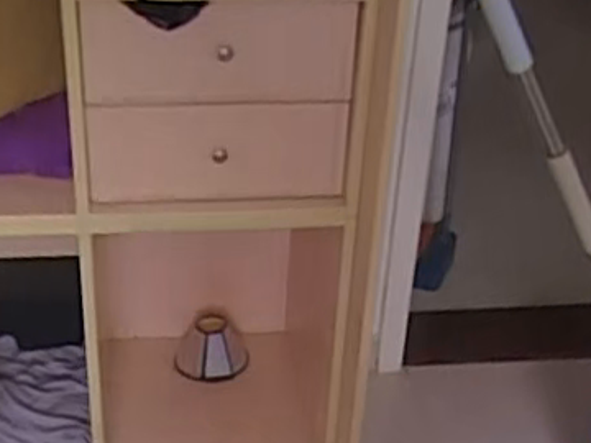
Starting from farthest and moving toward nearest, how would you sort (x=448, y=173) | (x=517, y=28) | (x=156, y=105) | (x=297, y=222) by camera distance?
(x=448, y=173)
(x=297, y=222)
(x=156, y=105)
(x=517, y=28)

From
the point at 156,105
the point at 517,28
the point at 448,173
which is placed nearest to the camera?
the point at 517,28

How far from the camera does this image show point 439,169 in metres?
2.236

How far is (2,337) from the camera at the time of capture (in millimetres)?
1870

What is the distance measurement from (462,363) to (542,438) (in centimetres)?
26.1

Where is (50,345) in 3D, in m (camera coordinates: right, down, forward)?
(-0.474, 0.239, 1.866)

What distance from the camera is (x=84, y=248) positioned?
177.1 centimetres

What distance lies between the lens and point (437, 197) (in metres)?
2.321

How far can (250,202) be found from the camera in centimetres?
143.5

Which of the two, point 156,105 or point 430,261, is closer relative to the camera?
point 156,105

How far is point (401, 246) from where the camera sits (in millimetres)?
2040

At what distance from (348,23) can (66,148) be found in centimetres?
46.6

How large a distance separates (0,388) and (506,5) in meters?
1.134

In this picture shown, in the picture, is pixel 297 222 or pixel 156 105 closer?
pixel 156 105

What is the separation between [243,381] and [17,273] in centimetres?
58.5

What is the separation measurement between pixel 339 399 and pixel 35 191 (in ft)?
2.053

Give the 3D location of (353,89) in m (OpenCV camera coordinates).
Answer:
(0.080, -0.182, 1.358)

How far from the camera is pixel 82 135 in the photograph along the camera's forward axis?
137.7 cm

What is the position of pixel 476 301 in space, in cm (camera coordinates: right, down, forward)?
(46.4, 20.4, 250.1)

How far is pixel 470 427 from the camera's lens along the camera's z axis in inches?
77.34

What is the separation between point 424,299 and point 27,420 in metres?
1.039

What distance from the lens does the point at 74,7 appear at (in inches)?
47.09

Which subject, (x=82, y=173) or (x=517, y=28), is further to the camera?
(x=82, y=173)
